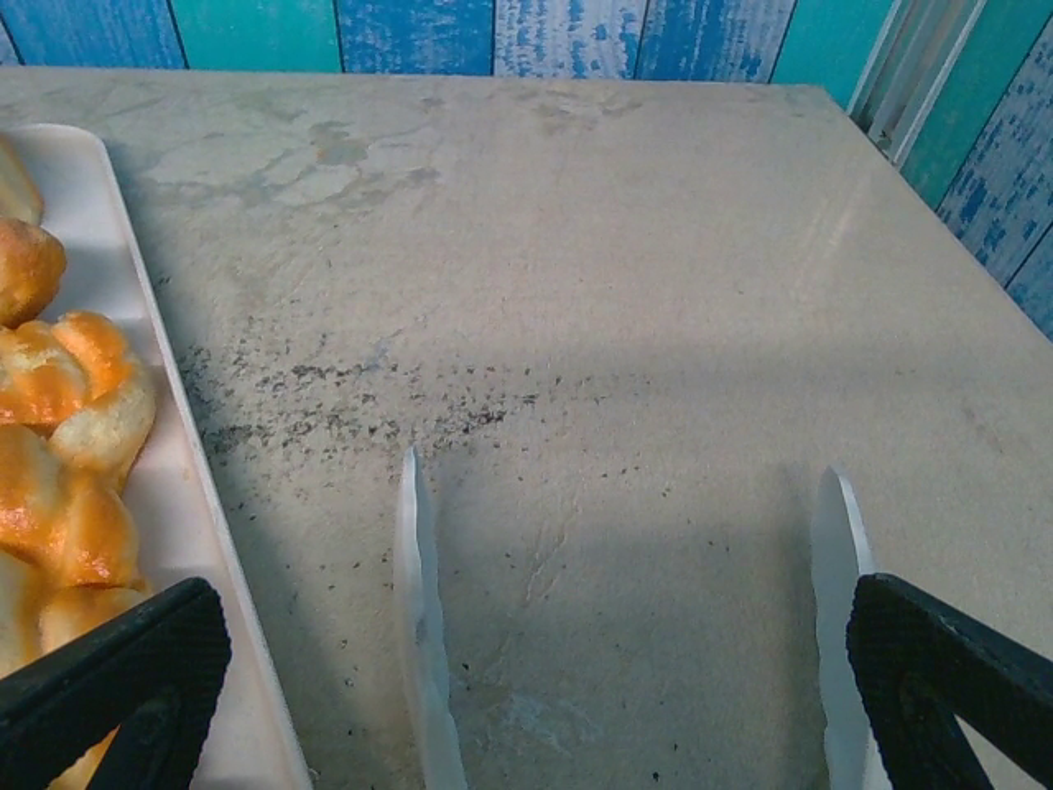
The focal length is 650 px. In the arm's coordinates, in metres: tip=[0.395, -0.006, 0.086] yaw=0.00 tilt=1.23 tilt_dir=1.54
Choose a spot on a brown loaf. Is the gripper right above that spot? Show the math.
Brown loaf: at (30, 254)
Spot straight below the gripper: (509, 750)
Gap right in the picture ≈ -0.158 m
Gap up in the picture ≈ 0.128 m
Picture right, in the arm's axes = (cos(yaw), sin(yaw)) = (cos(0.00), sin(0.00)) = (1.000, 0.000)
Picture up, in the arm's axes = (-sin(yaw), cos(yaw)) = (0.000, 1.000)
Move = gap right × picture right + gap up × picture up = -0.158 × (1.000, 0.000) + 0.128 × (0.000, 1.000) = (-0.158, 0.128) m
New position = tip + move = (0.395, -0.006) + (-0.158, 0.128) = (0.237, 0.122) m
Length of the move = √((-0.158)² + 0.128²) = 0.203 m
Lined up (within 0.02 m)? 0.203 ≥ 0.02, so no
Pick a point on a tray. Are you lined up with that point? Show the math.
Tray: at (170, 494)
Spot straight below the gripper: (509, 750)
Gap right in the picture ≈ -0.102 m
Gap up in the picture ≈ 0.063 m
Picture right, in the arm's axes = (cos(yaw), sin(yaw)) = (cos(0.00), sin(0.00)) = (1.000, 0.000)
Picture up, in the arm's axes = (-sin(yaw), cos(yaw)) = (0.000, 1.000)
Move = gap right × picture right + gap up × picture up = -0.102 × (1.000, 0.000) + 0.063 × (0.000, 1.000) = (-0.102, 0.063) m
New position = tip + move = (0.395, -0.006) + (-0.102, 0.063) = (0.293, 0.057) m
Length of the move = √((-0.102)² + 0.063²) = 0.120 m
Lined up (within 0.02 m)? 0.120 ≥ 0.02, so no
